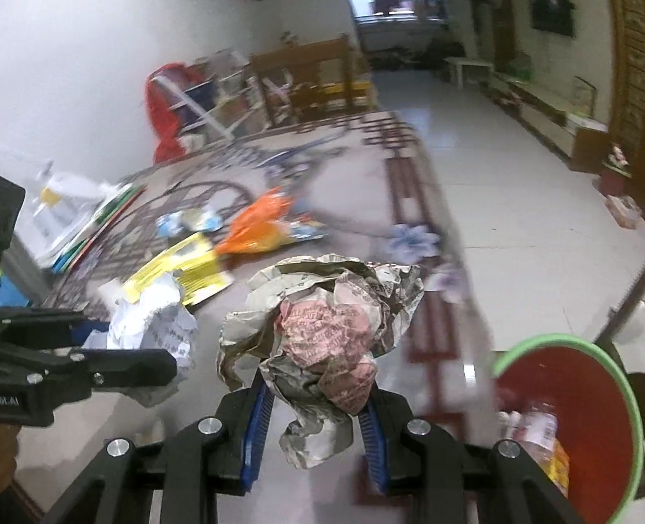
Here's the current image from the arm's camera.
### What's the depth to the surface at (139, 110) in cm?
94.0

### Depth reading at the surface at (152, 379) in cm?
11.9

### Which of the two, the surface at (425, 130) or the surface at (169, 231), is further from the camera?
surface at (425, 130)

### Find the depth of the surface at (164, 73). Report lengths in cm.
96.9

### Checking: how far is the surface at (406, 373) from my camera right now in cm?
21.3

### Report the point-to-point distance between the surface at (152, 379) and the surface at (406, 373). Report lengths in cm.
17.3

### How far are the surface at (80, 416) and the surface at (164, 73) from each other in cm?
126.6

